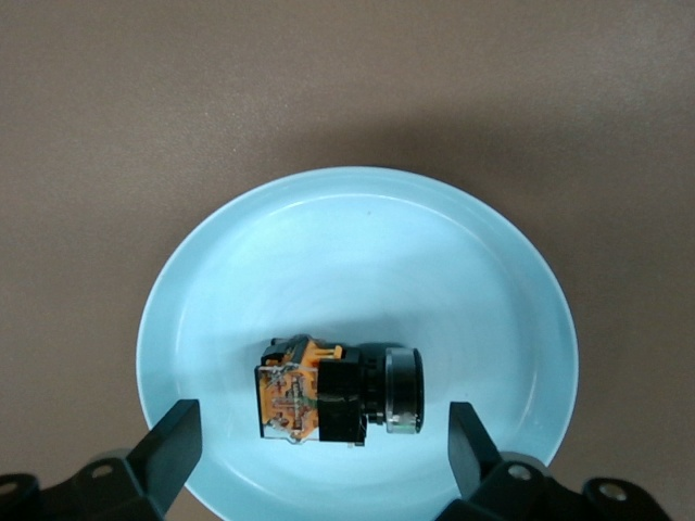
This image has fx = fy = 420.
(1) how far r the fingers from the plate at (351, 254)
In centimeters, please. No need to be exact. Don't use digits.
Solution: Seven centimetres
